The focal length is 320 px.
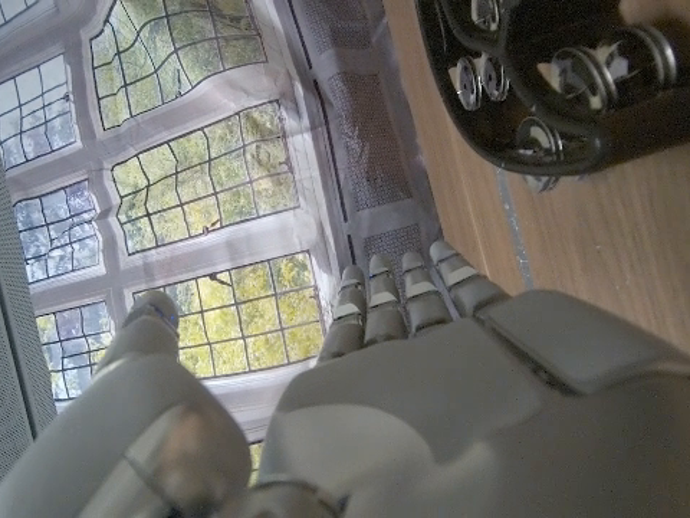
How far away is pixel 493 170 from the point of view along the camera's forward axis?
29.9 cm

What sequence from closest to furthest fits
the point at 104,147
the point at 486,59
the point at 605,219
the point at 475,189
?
the point at 605,219 < the point at 486,59 < the point at 475,189 < the point at 104,147

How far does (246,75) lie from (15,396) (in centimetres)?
151.5

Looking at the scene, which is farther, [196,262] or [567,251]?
[196,262]

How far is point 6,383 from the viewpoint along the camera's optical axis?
1.148 m

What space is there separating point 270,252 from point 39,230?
51.9cm

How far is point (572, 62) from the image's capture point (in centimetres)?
13.3

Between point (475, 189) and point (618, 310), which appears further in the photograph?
point (475, 189)

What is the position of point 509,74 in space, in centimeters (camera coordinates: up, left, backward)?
(7.3, -7.1, -14.5)

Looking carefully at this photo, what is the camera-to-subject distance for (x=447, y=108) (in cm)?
22.9

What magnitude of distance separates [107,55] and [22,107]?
0.228 metres

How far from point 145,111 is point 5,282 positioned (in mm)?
1220

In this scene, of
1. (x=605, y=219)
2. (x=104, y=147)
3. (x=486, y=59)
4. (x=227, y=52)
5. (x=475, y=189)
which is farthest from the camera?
(x=104, y=147)

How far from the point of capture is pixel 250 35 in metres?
0.532

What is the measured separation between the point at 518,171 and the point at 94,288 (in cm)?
71.4

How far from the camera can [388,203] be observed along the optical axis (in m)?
0.525

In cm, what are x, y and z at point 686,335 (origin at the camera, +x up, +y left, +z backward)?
(-3.1, -14.8, -14.8)

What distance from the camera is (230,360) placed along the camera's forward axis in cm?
53.4

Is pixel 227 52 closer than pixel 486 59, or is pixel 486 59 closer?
pixel 486 59

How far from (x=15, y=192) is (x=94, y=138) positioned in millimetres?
224

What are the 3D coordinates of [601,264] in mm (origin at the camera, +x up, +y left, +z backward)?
(-3, -144, -189)

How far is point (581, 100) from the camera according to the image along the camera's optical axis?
13.2cm

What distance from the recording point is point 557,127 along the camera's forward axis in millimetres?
133
